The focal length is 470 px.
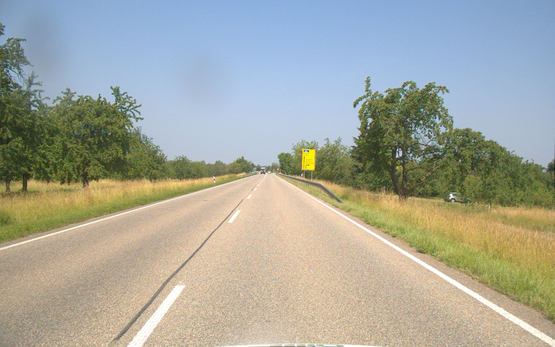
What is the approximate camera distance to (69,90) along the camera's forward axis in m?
53.0

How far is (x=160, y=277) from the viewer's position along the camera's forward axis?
6691mm

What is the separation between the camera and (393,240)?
10.6 metres

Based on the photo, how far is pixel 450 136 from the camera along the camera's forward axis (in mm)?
29033

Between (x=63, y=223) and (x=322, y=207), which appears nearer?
(x=63, y=223)

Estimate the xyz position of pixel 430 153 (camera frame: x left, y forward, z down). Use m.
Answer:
(-9.76, 30.71, -1.07)

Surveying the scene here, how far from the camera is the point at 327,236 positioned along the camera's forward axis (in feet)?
36.3

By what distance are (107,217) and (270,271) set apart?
9360mm

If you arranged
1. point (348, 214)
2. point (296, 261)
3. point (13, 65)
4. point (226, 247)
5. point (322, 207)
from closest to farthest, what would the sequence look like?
point (296, 261) < point (226, 247) < point (348, 214) < point (322, 207) < point (13, 65)

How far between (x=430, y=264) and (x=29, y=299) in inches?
235

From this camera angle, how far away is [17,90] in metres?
30.0

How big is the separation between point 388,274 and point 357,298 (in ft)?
4.97

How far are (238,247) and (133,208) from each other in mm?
9707

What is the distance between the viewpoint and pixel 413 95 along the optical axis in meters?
25.1

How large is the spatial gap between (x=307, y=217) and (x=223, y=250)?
6.92 meters

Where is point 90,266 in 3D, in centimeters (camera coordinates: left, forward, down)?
(302, 736, 143)

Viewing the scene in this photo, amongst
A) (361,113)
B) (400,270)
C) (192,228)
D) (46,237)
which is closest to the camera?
(400,270)

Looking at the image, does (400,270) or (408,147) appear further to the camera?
(408,147)

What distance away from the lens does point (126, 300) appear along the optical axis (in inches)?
216

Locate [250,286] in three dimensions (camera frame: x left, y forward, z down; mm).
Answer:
(424, 6259, 1487)

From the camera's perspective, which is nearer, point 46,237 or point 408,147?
point 46,237

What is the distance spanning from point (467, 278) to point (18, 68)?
32145 mm

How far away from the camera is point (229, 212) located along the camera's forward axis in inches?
668
